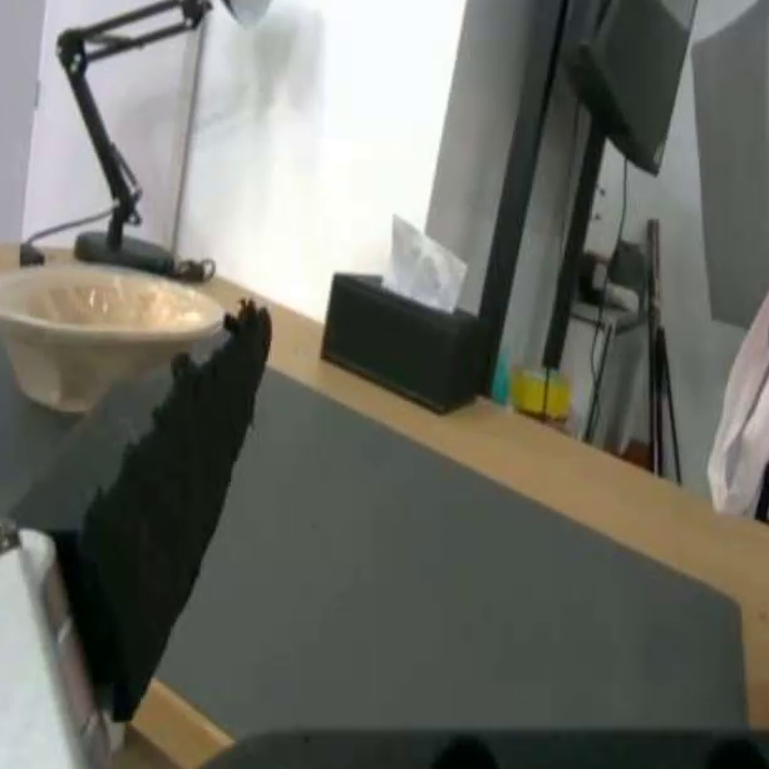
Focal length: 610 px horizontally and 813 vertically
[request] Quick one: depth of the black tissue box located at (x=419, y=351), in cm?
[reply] 81
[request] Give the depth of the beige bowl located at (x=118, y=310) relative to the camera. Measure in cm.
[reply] 59
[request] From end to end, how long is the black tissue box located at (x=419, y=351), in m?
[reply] 0.23
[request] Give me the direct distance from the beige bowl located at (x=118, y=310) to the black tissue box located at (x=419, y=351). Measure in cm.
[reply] 35
